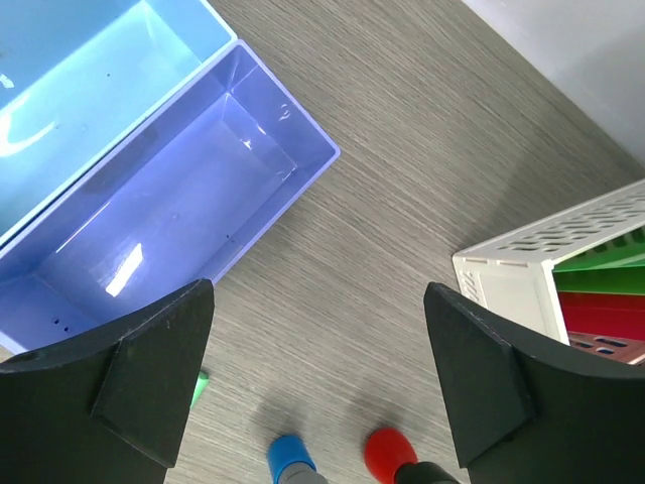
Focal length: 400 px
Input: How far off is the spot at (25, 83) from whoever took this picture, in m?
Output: About 0.224m.
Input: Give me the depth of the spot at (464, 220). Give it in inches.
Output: The spot at (464, 220) sits about 12.2in away.
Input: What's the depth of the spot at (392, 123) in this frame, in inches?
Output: Maybe 11.4in.
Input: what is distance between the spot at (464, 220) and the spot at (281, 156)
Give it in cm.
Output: 15.1cm
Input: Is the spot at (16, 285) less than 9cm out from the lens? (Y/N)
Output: N
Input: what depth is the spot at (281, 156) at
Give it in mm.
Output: 264mm.
